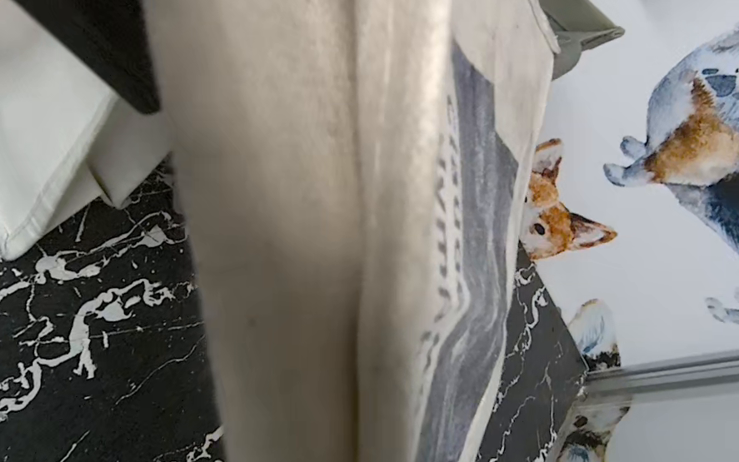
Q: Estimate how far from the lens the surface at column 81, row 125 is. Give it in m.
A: approx. 0.264m
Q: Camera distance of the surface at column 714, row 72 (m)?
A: approx. 0.587m
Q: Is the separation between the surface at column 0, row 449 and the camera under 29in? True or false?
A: true
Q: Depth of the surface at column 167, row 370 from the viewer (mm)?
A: approx. 403mm
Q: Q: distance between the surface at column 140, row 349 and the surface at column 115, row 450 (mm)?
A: approx. 63mm
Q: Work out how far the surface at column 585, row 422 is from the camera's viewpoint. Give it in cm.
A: approx. 76.6cm
